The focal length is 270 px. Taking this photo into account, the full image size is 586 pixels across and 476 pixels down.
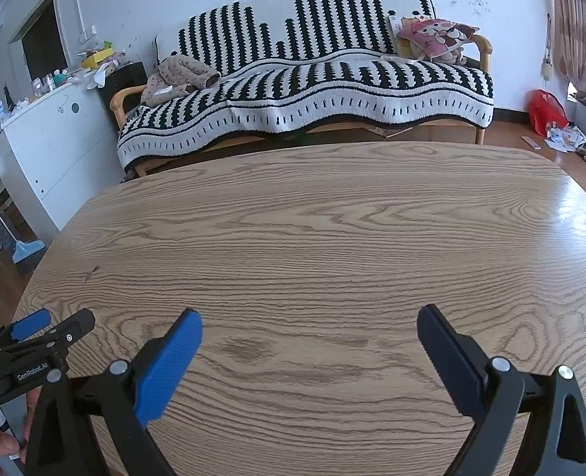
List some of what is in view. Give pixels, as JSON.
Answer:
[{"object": "floor", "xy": [574, 165]}, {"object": "red bag", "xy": [546, 110]}]

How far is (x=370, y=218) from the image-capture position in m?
0.315

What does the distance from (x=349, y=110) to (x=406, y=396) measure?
89.5 centimetres

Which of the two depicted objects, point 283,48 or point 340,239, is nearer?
point 340,239

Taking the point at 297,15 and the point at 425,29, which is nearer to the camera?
the point at 425,29

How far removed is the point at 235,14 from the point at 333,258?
1500 millimetres

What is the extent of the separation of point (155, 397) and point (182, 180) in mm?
481

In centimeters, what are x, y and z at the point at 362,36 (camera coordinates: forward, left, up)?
(103.8, -33.3, 103.2)

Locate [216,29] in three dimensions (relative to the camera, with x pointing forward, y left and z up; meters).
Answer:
(1.090, 0.444, 1.143)

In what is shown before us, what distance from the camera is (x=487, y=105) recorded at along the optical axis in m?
0.736

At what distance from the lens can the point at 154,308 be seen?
0.279 m

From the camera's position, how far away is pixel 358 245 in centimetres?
28.8

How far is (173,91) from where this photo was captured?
1.028m

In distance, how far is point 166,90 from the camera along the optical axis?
3.505ft

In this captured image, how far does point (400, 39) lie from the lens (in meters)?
0.973

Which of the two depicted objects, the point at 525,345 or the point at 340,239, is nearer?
the point at 525,345

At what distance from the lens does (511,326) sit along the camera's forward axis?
6.95 inches

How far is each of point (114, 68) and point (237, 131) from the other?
110.7 centimetres
